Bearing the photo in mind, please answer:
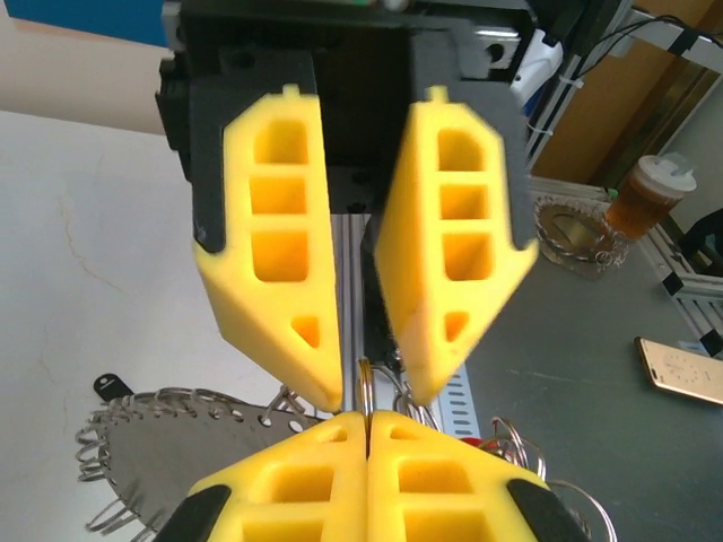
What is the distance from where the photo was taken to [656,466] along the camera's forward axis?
48.0 cm

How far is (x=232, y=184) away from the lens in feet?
0.285

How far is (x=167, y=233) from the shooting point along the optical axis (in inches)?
22.19

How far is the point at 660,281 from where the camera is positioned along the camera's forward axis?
2.323 ft

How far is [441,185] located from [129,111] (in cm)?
75.4

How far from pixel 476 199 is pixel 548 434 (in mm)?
463

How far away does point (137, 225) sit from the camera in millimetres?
562

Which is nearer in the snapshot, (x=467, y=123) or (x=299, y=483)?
(x=299, y=483)

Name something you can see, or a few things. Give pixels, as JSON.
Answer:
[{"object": "keyring", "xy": [366, 387]}]

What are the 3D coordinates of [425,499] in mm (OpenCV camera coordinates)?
(9, 31, 61)

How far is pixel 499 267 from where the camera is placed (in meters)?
0.093

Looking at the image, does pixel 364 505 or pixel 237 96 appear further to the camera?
pixel 237 96

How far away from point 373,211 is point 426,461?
0.094 meters

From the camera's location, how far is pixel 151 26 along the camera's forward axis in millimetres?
611

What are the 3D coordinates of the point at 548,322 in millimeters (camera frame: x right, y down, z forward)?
(251, 70, 596)

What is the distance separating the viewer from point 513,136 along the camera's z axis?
101 mm

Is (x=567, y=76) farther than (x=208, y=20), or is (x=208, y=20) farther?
(x=567, y=76)

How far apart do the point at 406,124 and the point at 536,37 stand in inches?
14.33
